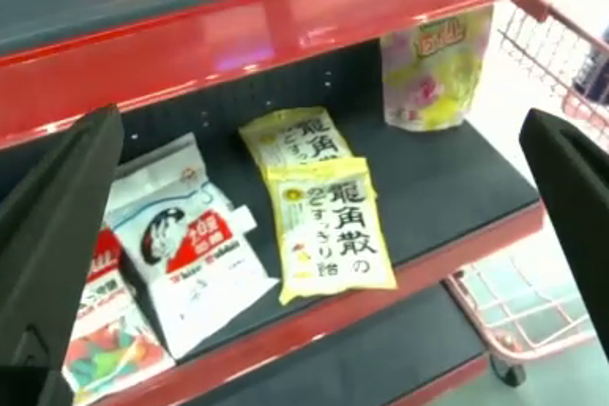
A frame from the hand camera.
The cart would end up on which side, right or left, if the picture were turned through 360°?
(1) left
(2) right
2
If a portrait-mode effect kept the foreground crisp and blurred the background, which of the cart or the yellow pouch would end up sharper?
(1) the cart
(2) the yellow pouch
2
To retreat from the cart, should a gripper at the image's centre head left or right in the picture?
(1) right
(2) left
2
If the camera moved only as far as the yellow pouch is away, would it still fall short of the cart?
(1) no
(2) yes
2
